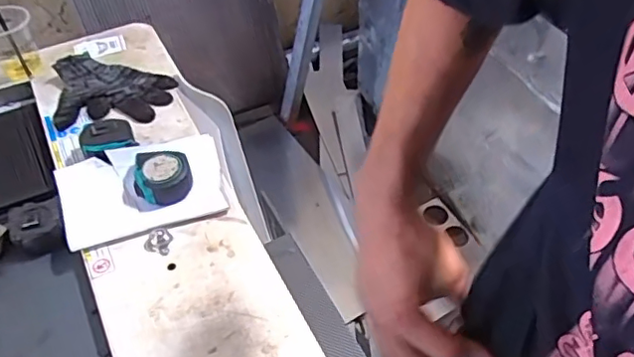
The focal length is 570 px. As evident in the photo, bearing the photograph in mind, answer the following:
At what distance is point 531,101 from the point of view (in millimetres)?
1460

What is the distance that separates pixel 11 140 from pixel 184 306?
0.463 meters

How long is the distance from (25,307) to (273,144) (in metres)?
1.442

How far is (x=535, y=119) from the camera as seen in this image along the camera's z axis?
1.474 meters

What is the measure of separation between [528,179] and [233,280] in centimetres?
121.5

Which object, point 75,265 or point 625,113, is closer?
point 625,113

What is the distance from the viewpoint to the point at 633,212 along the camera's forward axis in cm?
26.7

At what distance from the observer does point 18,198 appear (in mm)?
851

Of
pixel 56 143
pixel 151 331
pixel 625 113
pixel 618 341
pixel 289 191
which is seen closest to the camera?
pixel 625 113

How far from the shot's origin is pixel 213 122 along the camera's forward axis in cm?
99.5

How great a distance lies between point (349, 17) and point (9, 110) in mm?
1851

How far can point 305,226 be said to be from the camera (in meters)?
1.825

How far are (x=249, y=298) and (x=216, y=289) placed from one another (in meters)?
0.044

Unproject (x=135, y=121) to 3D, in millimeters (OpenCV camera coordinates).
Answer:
(-286, -89, 918)

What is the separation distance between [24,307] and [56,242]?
9.2 centimetres

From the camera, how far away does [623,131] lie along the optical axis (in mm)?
261

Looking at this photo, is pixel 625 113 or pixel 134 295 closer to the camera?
pixel 625 113

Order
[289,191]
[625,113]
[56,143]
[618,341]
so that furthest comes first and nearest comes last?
[289,191]
[56,143]
[618,341]
[625,113]

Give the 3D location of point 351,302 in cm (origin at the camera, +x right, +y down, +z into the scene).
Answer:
(10.1, 36.0, 163.3)

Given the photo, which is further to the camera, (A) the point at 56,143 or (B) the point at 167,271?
(A) the point at 56,143

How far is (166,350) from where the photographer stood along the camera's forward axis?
0.649 metres

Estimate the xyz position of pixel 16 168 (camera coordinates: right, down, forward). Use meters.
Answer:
(-0.460, -0.015, 0.897)

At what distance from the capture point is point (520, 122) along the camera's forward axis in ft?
4.862
